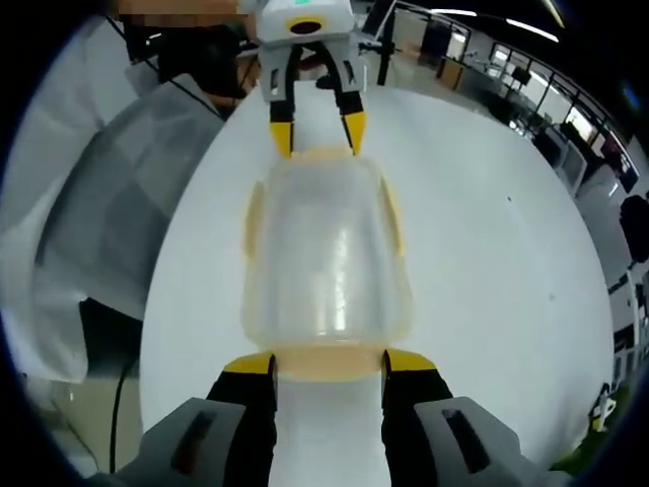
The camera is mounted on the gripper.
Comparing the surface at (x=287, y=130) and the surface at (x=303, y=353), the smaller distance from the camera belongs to the surface at (x=303, y=353).
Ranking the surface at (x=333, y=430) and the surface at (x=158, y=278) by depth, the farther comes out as the surface at (x=158, y=278).
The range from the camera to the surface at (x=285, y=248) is 0.196 m.
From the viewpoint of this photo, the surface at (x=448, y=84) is 2.895 m away.
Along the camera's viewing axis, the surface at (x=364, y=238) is 0.201 m out.
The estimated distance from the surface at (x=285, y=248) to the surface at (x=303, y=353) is 0.112 m.
